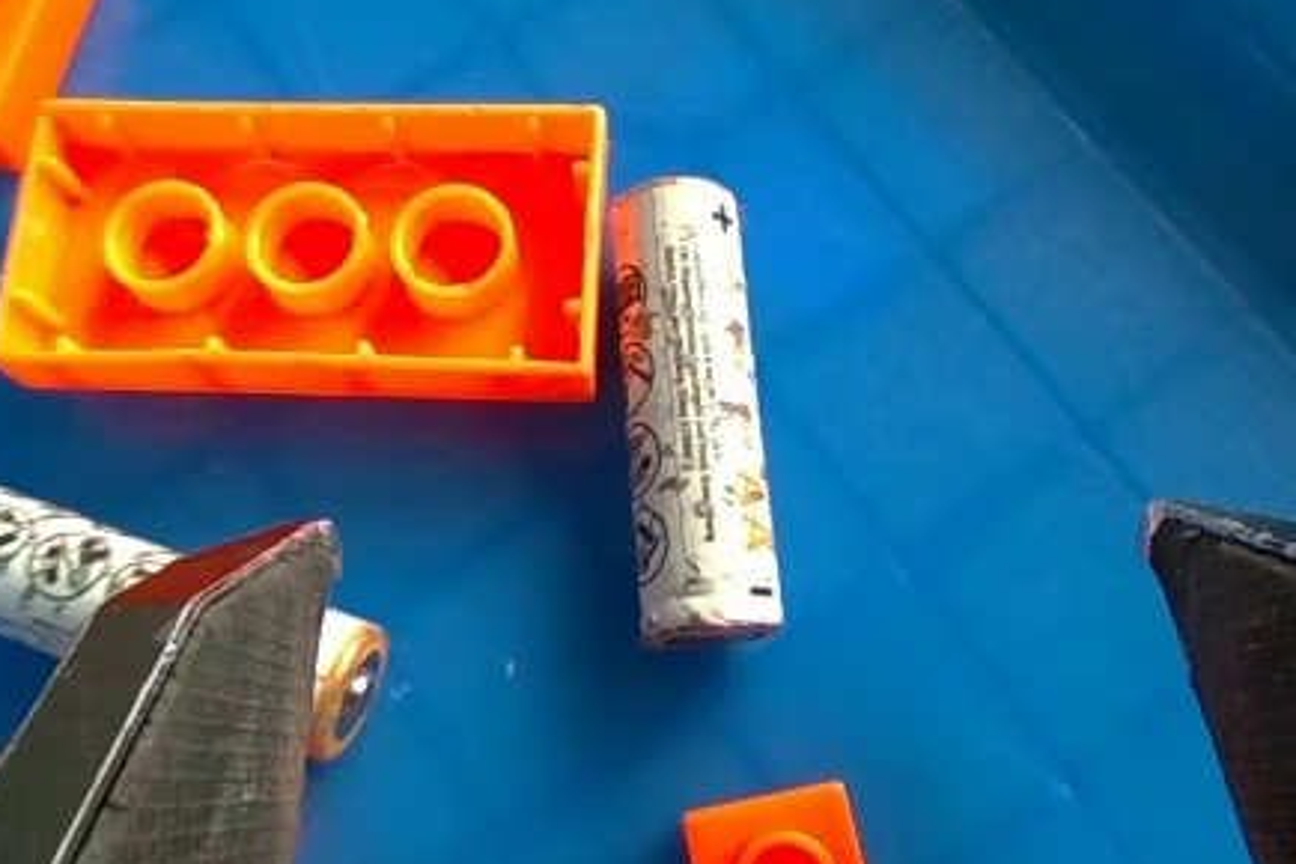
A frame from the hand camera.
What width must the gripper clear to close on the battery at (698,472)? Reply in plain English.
Width-wise, the battery at (698,472) comes in at 13 mm.
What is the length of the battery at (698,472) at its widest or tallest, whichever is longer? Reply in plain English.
At full length, the battery at (698,472) measures close to 48 mm.
